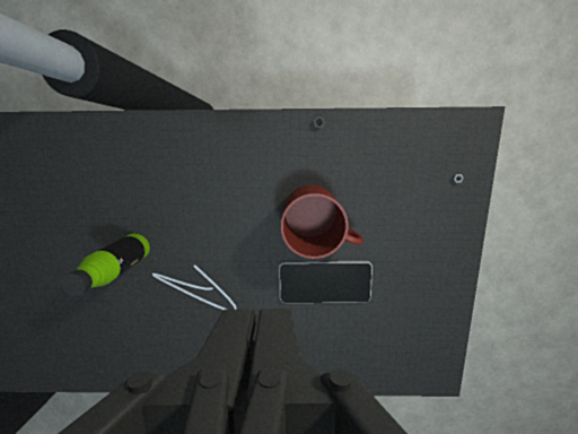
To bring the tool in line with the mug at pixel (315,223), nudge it right.
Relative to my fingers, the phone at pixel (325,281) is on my right.
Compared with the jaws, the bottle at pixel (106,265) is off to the left.
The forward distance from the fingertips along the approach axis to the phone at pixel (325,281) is 371 mm.
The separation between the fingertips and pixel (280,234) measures 388 mm.
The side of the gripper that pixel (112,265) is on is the left.
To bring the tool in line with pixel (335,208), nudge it right.
